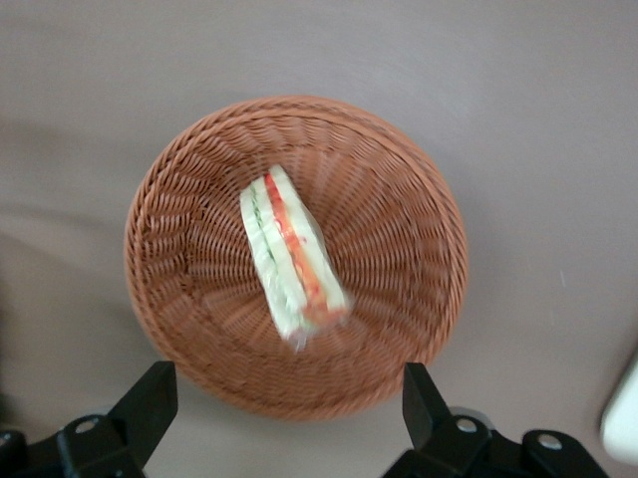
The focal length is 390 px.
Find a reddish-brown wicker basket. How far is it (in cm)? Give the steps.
Location: (377, 196)
Endpoints: (144, 180), (449, 332)
Size in pixels = sqrt((449 - 144)**2 + (332 - 180)**2) = 341 px
Actual size ~ 28.8 cm
Distance from the camera = focal length * actual size / size in pixels = 390 * 28.8 / 341 = 32.9 cm
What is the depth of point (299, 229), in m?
0.292
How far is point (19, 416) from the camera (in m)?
0.459
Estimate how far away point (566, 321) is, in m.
0.395
